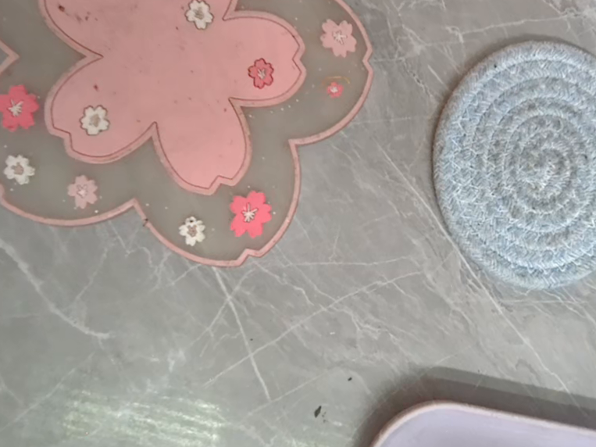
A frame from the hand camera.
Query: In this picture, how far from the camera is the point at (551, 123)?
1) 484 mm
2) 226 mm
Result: 2
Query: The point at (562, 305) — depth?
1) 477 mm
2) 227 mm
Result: 2
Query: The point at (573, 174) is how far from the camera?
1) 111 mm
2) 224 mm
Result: 2
